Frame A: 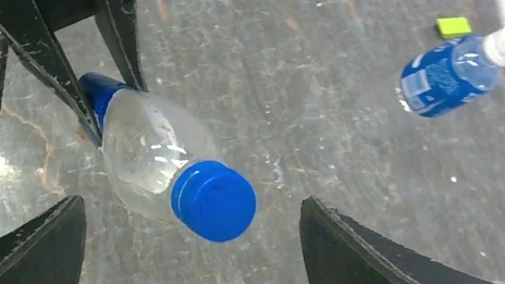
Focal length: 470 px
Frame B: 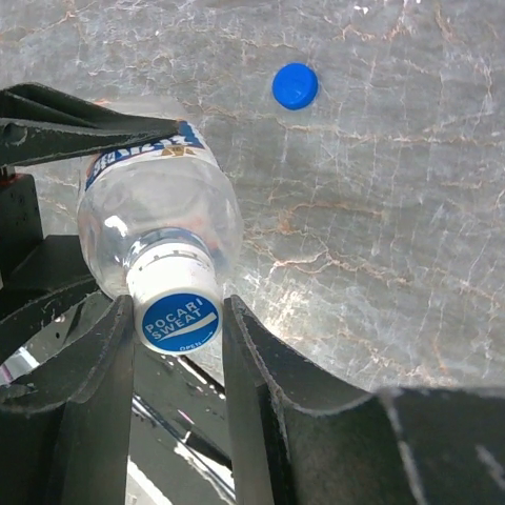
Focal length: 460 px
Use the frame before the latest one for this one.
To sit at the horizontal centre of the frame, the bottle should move right.
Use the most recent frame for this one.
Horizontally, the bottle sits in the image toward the left.
